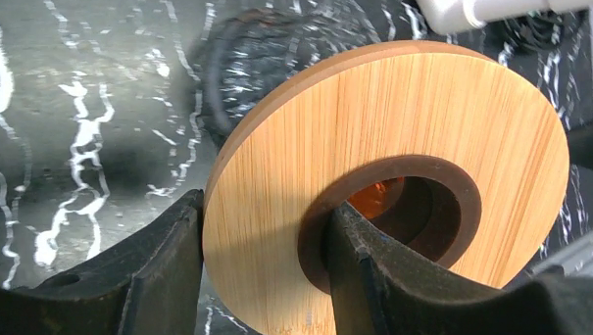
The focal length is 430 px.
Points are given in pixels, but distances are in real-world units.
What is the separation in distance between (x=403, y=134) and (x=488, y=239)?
58 millimetres

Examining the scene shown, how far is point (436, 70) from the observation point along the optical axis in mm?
110

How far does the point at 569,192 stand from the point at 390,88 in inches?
25.25

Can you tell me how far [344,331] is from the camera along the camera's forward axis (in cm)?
11.2

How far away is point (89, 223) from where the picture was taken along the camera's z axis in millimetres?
255

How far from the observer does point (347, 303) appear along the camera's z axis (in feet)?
0.35

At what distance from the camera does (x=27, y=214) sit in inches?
9.25

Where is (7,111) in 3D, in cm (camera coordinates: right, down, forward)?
(-16.2, -3.1, 22.5)

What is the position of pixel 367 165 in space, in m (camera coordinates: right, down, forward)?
(0.020, -0.001, 0.122)

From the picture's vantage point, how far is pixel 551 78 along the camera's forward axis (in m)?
0.58

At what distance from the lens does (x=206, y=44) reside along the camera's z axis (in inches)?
11.47

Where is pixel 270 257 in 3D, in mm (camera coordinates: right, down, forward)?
(-8, 28, 134)

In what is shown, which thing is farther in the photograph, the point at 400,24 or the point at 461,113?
the point at 400,24

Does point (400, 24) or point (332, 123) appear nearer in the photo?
point (332, 123)

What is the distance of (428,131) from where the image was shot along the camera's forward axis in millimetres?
120

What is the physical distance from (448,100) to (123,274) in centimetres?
9.1

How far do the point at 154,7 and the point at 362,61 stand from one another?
0.693ft

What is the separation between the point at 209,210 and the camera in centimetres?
12.0

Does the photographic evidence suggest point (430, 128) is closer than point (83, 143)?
Yes

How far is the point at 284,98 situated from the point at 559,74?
0.62 metres

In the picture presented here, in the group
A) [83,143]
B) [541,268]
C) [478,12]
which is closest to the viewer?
[83,143]

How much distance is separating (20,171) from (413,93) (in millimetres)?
223

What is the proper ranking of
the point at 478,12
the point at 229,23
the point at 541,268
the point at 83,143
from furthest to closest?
the point at 541,268 → the point at 478,12 → the point at 229,23 → the point at 83,143
